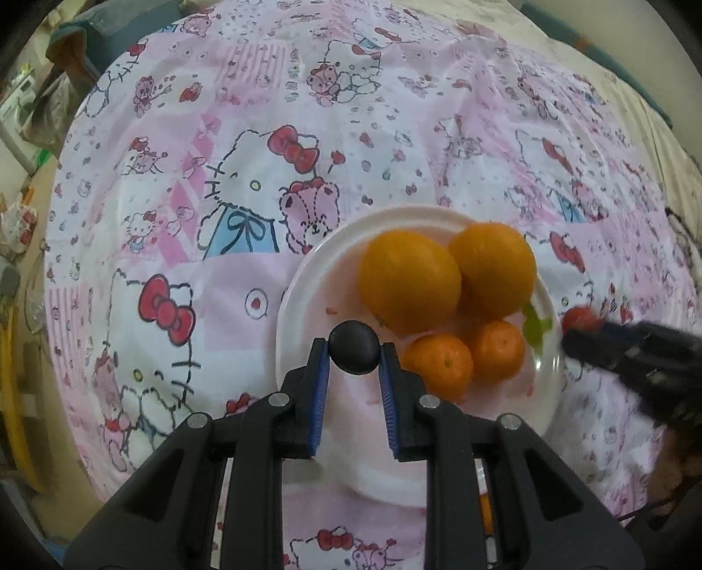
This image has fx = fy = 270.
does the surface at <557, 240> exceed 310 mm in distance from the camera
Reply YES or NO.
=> NO
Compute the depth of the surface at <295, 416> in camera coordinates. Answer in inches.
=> about 2.9 in
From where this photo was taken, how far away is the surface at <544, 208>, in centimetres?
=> about 21.2 cm
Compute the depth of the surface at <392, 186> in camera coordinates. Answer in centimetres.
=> about 19.7 cm
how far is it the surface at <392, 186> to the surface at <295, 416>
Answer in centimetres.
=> about 17.4 cm
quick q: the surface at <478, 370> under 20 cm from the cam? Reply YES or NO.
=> YES
